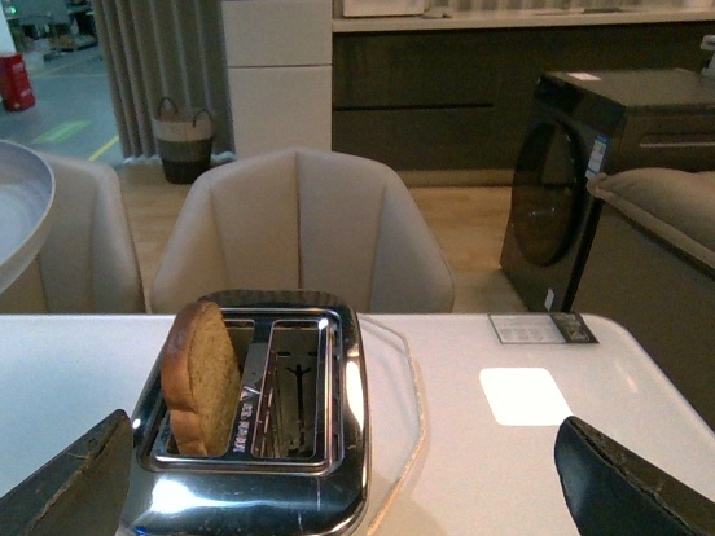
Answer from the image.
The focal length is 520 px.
Input: Give me the in-plane correction for aiming the gripper at the toaster at (246, 534). In inches, please. Roughly is fine. Leave out the unit. Positive means right and up.
Output: -1, -6
Input: In this picture, how far from the camera is the bread at (198, 374)? In inches, please. Roughly is fine. Leave out the unit.
Output: 13
Input: how much further forward from the fingertips to the toaster at (246, 534)
In inches, please. Roughly is fine. Leave out the unit.
Output: 4
Input: In image terms, is the bread at (198, 374) left of the end effector?
Output: Yep
